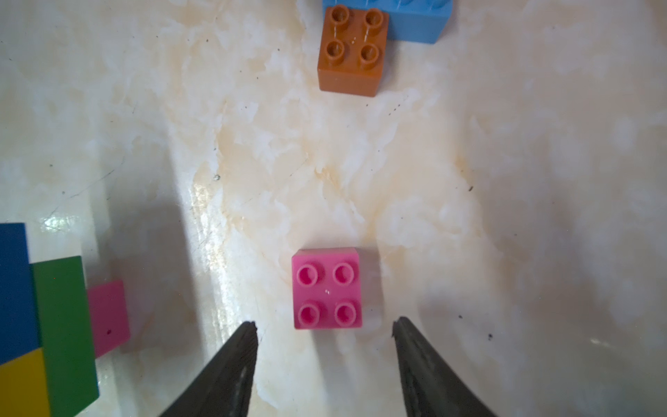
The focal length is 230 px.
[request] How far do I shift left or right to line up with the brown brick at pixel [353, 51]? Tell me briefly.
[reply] 0.012 metres to the right, approximately.
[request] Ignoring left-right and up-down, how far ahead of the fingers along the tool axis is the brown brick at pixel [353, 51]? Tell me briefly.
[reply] 0.073 metres in the pointing direction.
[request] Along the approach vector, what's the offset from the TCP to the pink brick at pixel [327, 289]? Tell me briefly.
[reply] About 0.018 metres.
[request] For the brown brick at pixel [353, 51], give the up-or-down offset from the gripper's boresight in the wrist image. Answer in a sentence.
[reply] Shift 0.099 metres up to line up.
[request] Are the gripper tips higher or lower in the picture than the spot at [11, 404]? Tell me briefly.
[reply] In the picture, the gripper tips appear higher than the spot at [11, 404].
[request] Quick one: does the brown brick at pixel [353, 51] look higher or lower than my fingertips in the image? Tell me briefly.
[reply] In the image, the brown brick at pixel [353, 51] appears higher than the fingertips.
